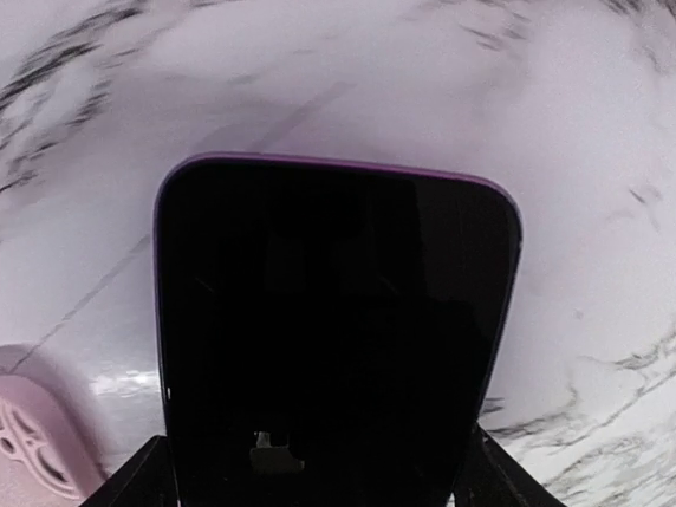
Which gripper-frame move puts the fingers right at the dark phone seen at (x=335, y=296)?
The displacement from the fingertips to the dark phone in the end-effector frame is 0.004 meters right, 0.045 meters up and 0.006 meters forward.
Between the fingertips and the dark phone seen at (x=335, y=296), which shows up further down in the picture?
In the picture, the fingertips appear further down.
